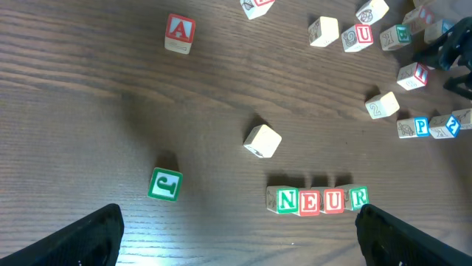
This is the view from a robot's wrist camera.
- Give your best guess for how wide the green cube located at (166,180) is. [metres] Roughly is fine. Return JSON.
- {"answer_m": 0.03}
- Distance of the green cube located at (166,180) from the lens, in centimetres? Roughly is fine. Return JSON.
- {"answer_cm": 25}
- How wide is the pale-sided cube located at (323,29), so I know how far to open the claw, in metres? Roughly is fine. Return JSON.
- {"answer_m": 0.04}
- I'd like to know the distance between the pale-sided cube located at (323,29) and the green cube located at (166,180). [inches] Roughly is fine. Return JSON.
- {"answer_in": 11}
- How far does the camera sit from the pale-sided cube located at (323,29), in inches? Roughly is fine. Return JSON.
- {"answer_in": 13}
